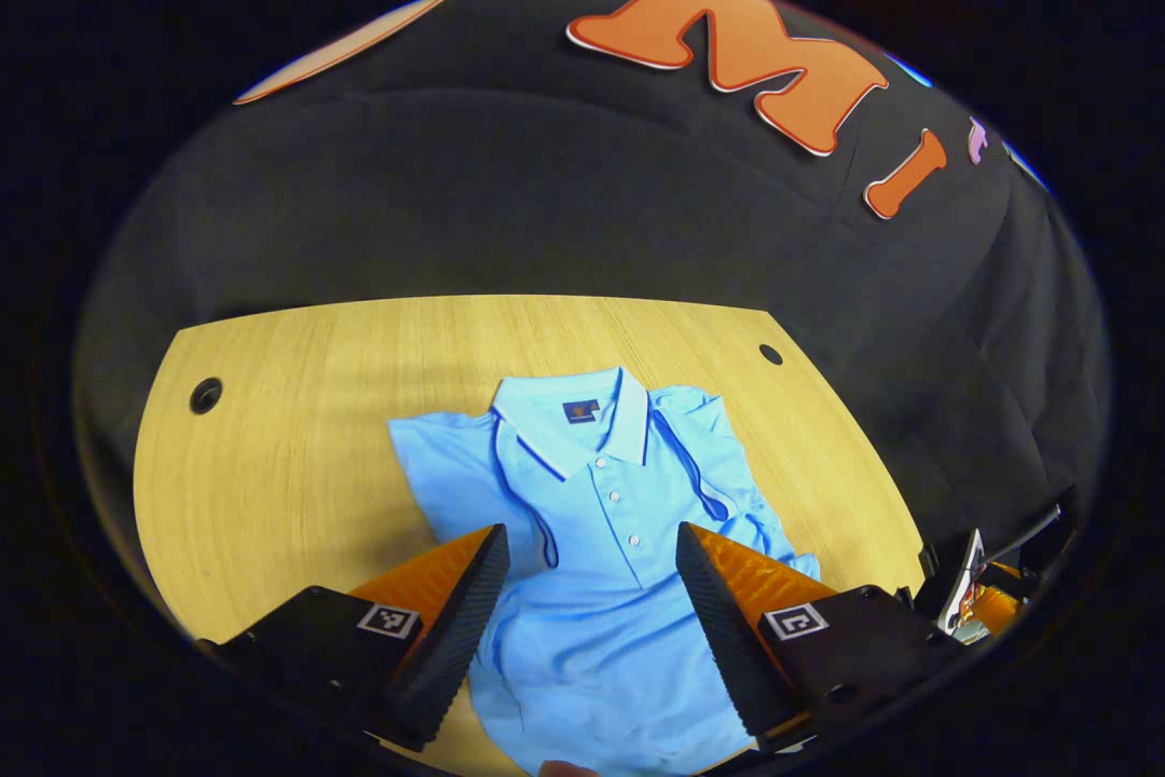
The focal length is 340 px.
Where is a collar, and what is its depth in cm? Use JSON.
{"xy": [553, 446], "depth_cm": 31.8}
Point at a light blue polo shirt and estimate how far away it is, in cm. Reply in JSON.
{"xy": [597, 460], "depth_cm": 32.1}
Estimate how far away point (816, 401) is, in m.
0.524
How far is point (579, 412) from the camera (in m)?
0.356
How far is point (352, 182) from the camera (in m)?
0.212
